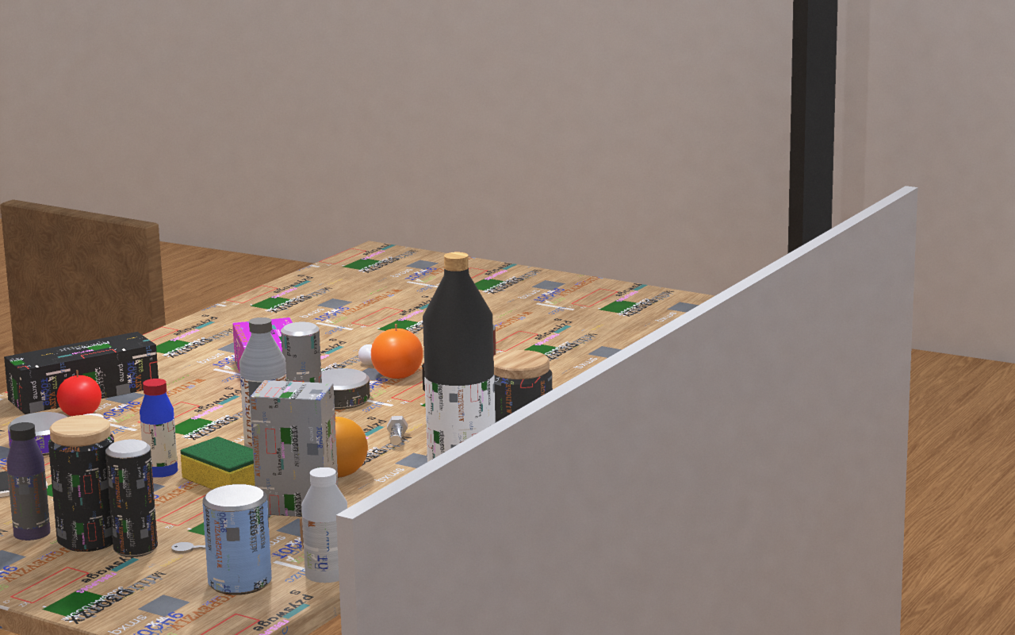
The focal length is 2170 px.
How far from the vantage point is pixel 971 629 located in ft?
13.595

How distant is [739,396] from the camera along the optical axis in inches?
113.56

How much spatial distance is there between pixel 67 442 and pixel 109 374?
563 millimetres

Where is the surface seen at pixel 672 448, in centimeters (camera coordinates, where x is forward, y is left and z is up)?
(273.6, -20.8, -16.5)

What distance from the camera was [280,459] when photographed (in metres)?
2.696

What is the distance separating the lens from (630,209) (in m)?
6.008

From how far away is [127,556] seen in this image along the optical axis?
2607 mm

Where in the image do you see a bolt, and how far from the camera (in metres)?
(396, 429), 2.947 metres

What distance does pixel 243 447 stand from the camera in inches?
111.70

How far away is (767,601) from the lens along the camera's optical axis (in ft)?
10.071

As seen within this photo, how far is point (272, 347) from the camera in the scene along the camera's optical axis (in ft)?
9.451

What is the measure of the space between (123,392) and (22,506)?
0.524m

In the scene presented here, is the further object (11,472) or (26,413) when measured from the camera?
(26,413)

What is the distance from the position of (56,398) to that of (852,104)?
3.010 m

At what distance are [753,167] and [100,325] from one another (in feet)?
6.111

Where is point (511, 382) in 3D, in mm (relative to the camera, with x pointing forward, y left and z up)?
(2832, -6, -85)

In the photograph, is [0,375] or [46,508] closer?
[46,508]

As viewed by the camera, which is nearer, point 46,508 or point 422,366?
point 46,508
